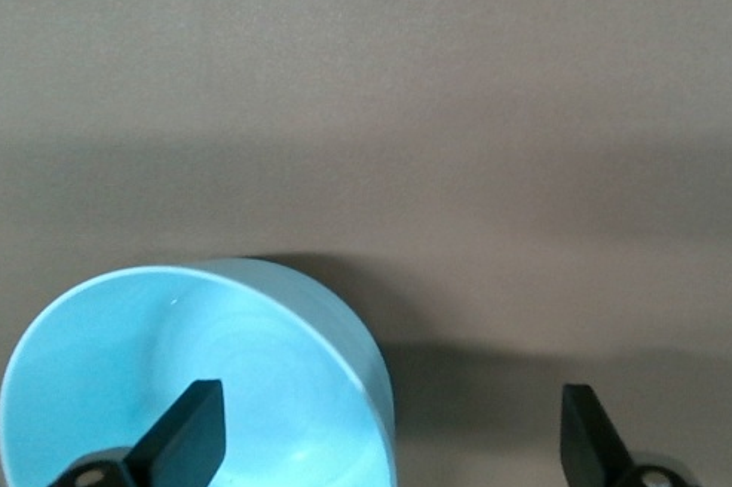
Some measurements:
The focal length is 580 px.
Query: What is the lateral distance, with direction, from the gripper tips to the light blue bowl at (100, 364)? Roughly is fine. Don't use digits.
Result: left: one hundred millimetres
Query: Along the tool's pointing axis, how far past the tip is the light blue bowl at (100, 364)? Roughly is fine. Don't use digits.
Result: twenty-five millimetres
